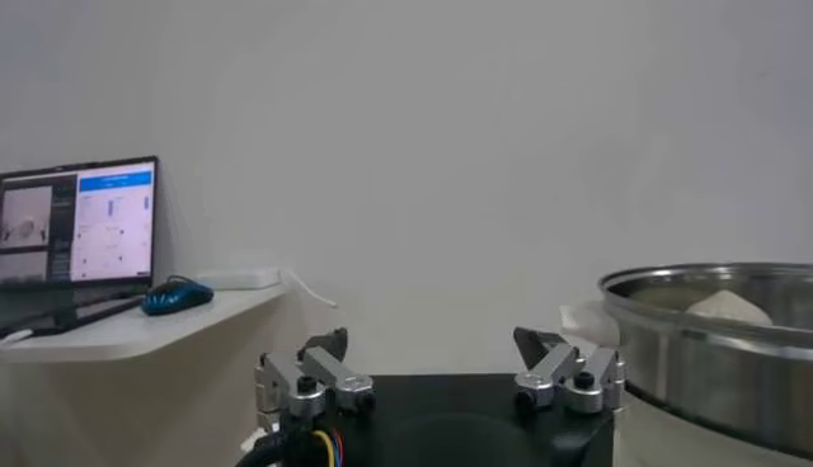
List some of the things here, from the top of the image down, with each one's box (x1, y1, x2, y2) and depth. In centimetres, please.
- black laptop: [0, 156, 159, 338], 78.5 cm
- stainless steel pot: [600, 263, 813, 459], 25.0 cm
- white power adapter: [194, 266, 282, 291], 68.4 cm
- blue computer mouse: [141, 277, 215, 316], 54.4 cm
- white cloth: [686, 291, 772, 326], 39.7 cm
- white cloth: [560, 301, 620, 348], 36.0 cm

